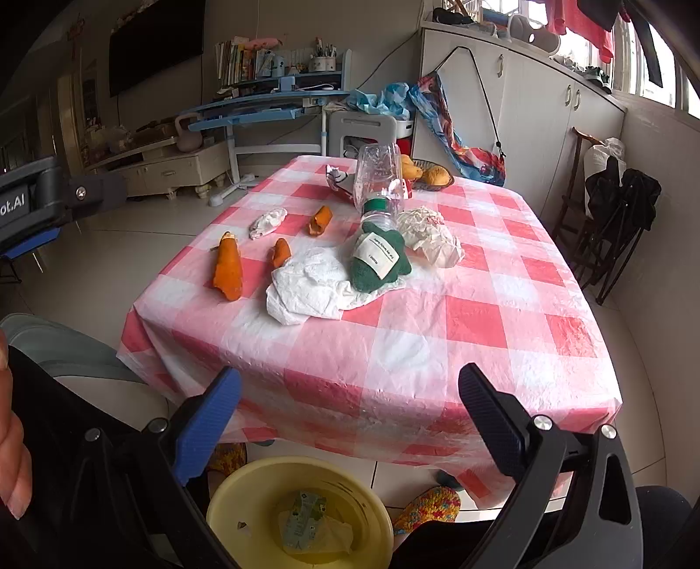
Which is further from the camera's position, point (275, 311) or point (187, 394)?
point (187, 394)

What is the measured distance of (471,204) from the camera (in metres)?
0.418

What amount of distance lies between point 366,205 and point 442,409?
0.219 m

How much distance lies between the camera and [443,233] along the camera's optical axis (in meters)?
0.279

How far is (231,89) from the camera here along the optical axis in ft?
3.540

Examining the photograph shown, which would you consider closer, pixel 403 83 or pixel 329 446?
pixel 329 446

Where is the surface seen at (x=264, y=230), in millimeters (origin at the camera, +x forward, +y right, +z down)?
(303, -102, -75)

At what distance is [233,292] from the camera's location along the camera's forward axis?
0.223m

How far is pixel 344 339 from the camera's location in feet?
0.671

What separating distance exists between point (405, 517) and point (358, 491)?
0.656ft

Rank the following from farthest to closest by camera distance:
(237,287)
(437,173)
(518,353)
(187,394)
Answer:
(437,173)
(187,394)
(237,287)
(518,353)

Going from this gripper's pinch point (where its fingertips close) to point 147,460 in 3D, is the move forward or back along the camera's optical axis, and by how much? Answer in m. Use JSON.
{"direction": "back", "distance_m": 0.082}

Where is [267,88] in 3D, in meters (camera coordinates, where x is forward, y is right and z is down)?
(1.190, -0.483, -1.203)

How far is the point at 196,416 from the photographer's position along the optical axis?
7.1cm

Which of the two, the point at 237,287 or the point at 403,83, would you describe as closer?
the point at 237,287

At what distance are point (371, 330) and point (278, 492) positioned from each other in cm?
38.4

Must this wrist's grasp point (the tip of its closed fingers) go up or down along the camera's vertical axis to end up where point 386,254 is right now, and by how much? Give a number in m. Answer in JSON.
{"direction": "up", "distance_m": 0.071}

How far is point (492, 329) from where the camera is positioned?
0.215 metres

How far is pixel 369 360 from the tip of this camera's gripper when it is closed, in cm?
6.4

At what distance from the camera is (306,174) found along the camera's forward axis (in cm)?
46.9

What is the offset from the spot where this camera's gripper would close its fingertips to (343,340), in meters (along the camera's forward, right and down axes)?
(0.074, -0.006, -0.001)

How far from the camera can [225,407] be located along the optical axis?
92mm

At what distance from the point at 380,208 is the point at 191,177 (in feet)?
5.122

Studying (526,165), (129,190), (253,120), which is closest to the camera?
(253,120)

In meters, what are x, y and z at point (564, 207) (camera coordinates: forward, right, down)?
(1.080, 1.188, -0.476)

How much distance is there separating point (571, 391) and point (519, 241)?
0.246m

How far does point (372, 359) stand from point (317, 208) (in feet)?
0.823
